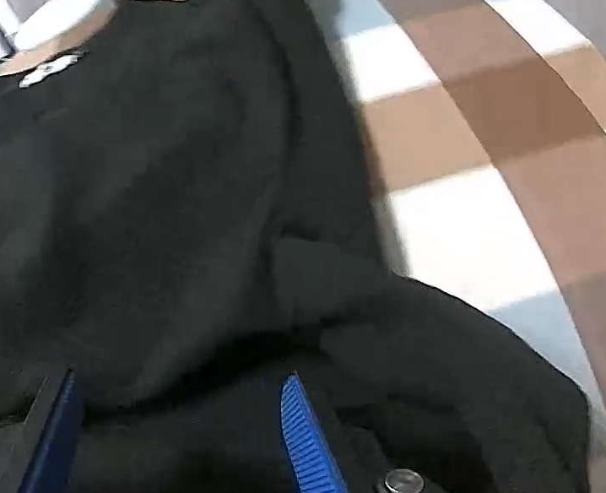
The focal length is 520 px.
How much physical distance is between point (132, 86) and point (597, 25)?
580 millimetres

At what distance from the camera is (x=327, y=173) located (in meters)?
0.24

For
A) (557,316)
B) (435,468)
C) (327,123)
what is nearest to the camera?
(435,468)

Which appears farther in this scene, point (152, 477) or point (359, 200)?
point (359, 200)

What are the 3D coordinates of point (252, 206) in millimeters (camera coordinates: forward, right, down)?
(227, -22, -18)

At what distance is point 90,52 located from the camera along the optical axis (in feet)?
1.32

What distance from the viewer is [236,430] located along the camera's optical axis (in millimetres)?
164

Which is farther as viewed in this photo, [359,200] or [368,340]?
[359,200]

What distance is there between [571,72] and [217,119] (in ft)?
0.68

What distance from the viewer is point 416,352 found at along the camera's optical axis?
164mm

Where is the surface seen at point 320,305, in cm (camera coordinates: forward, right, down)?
(18.0, 0.6, 2.0)

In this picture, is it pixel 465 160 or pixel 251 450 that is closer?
pixel 251 450

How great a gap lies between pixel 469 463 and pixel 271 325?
8.3 cm

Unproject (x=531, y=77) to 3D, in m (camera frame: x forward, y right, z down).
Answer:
(0.262, 0.133, -0.093)

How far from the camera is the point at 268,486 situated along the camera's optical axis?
0.15 metres

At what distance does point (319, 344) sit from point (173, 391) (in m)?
0.06

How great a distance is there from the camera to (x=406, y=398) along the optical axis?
15.8 cm

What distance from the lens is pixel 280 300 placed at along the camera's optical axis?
18.7 centimetres

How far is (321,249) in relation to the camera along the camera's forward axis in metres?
0.19

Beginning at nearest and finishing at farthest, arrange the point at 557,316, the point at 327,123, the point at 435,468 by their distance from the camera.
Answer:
the point at 435,468 → the point at 557,316 → the point at 327,123

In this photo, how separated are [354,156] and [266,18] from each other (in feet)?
0.44

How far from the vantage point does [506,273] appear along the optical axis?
20.1 cm
